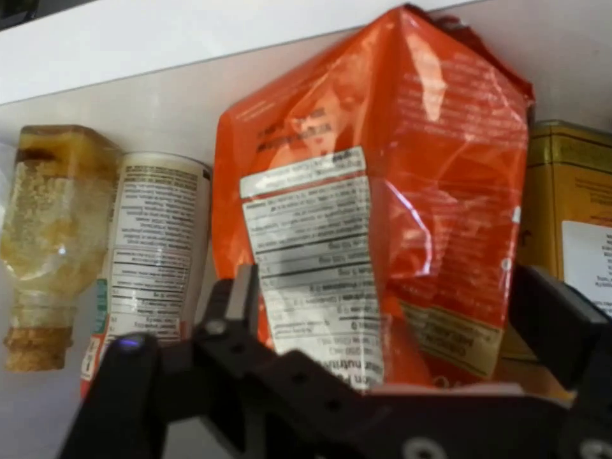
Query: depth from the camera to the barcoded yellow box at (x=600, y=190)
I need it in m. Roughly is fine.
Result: 0.19 m
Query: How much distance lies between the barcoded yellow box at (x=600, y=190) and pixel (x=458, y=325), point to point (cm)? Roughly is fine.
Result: 9 cm
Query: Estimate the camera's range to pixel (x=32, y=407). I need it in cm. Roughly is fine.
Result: 34 cm
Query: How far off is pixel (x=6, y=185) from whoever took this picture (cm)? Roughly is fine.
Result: 25 cm
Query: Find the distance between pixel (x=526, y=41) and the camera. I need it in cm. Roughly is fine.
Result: 15 cm
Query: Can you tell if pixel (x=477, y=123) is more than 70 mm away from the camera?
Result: yes
